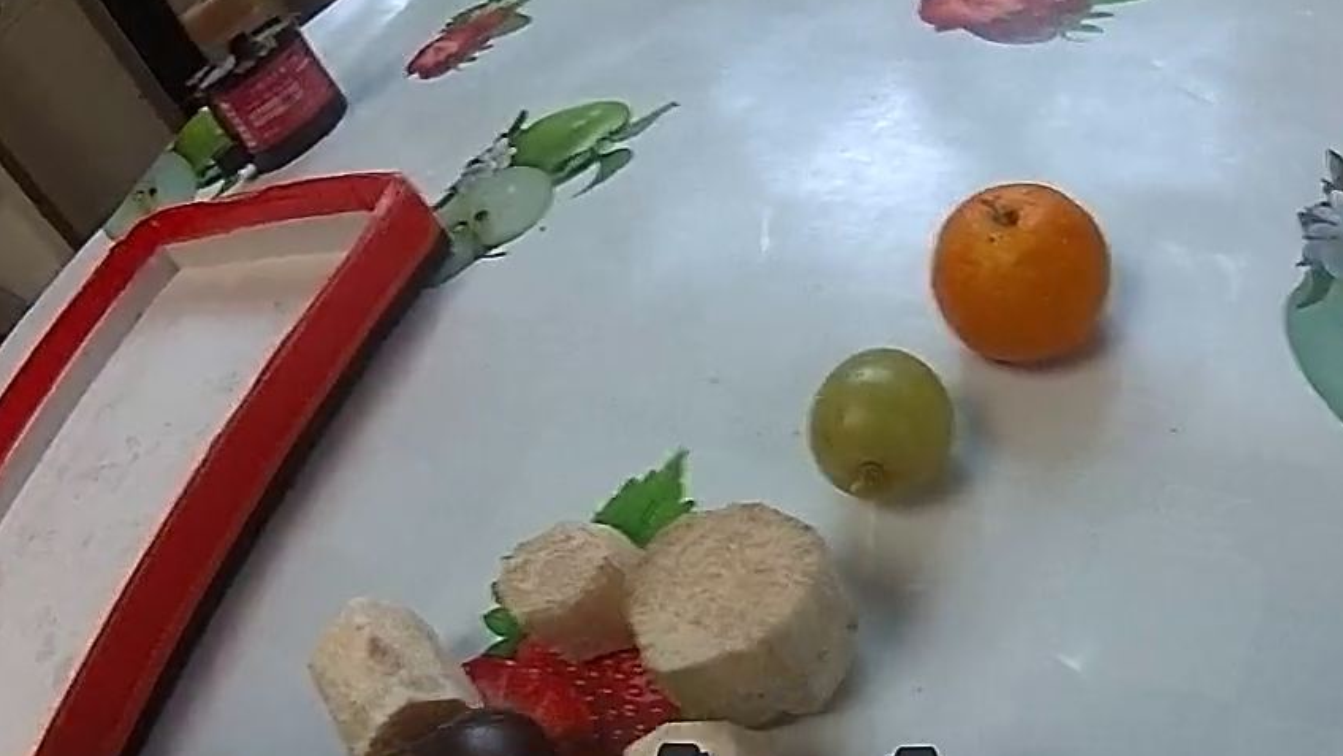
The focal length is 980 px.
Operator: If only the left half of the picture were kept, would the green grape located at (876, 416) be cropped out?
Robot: Yes.
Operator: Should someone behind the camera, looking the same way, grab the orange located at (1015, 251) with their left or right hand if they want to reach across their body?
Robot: Left.
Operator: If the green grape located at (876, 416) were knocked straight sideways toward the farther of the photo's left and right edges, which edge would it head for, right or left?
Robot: Left.
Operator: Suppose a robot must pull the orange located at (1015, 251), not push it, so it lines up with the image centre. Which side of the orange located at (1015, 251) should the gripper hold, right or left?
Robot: Left.
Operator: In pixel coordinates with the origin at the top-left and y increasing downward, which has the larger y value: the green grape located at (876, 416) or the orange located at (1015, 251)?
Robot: The green grape.
